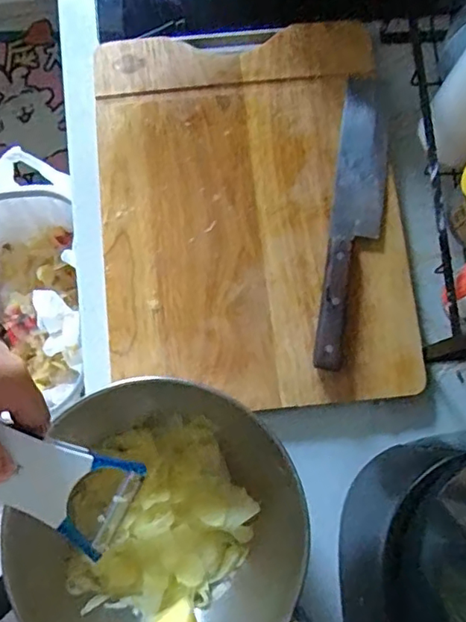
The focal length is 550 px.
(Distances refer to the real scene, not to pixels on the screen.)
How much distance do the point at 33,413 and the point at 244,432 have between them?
8.40 inches

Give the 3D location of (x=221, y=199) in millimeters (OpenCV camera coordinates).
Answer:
(-11, -106, 532)

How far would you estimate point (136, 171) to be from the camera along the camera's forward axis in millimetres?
536

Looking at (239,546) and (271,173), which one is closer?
(239,546)

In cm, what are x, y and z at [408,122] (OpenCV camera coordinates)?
(17.6, -18.8, 55.9)

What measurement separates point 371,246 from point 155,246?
203 millimetres

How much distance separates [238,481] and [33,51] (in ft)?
4.716

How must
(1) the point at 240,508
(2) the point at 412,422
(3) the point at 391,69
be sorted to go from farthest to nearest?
(3) the point at 391,69, (2) the point at 412,422, (1) the point at 240,508

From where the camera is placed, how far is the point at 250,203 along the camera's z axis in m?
0.532

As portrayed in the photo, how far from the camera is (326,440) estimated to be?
0.505m

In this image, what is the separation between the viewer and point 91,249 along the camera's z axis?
1.949 ft

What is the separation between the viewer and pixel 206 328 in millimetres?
504

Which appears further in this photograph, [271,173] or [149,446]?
[271,173]

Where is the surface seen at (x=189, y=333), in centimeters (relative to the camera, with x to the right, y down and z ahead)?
(-4.0, 2.0, 50.2)

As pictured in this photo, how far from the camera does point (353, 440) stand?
507mm

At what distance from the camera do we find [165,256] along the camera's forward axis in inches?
20.41

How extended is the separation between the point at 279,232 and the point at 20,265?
359 millimetres

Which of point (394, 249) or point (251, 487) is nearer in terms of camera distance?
point (251, 487)

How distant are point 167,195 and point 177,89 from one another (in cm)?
11.3

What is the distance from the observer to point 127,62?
1.852 ft

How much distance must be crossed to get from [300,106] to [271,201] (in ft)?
0.348

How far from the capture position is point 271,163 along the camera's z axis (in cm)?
54.0

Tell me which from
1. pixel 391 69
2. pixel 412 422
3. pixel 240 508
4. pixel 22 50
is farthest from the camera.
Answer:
pixel 22 50
